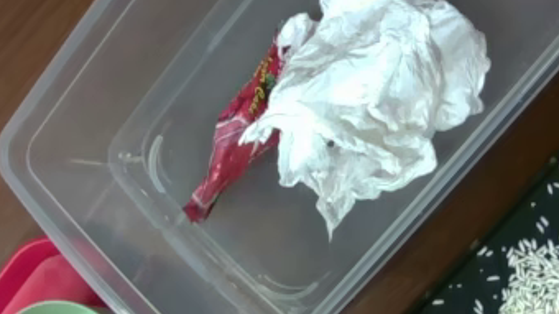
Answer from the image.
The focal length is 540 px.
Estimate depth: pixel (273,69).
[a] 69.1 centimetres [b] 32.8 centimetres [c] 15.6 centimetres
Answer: [b] 32.8 centimetres
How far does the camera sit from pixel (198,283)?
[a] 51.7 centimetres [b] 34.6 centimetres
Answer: [b] 34.6 centimetres
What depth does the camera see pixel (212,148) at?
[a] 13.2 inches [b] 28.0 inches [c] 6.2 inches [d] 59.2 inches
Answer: [a] 13.2 inches
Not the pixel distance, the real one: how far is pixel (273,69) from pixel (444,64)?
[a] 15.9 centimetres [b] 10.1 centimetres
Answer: [b] 10.1 centimetres
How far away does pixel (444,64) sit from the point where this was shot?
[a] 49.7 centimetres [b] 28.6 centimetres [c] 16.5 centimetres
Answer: [b] 28.6 centimetres
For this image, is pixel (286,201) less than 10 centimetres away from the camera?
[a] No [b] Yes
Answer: [a] No
